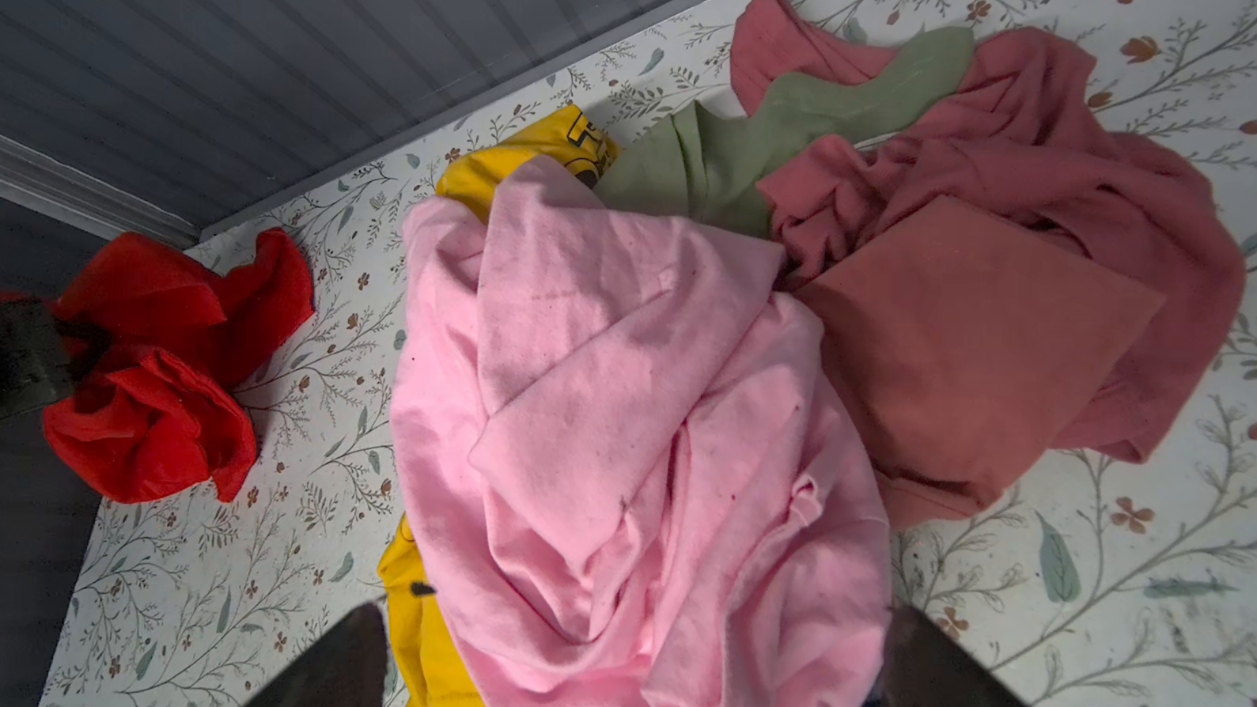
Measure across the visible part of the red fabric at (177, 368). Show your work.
True size ≈ 20.4 cm
Edges: (177, 252), (179, 489)
Size in the image = √((179 - 177)² + (489 - 252)²) = 237 px
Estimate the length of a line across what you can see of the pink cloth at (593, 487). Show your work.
True size ≈ 22.5 cm
Edges: (403, 487), (876, 487)
Size in the image = 876 - 403 = 473 px
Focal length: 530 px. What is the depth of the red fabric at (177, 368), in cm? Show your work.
Depth = focal length × true size / size in the image = 530 × 20.4 / 237 = 45.6 cm
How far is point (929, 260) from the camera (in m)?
0.216
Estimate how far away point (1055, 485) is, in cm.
24.5
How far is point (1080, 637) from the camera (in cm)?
22.6
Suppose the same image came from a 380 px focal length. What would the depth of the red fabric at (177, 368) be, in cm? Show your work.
Depth = focal length × true size / size in the image = 380 × 20.4 / 237 = 32.7 cm
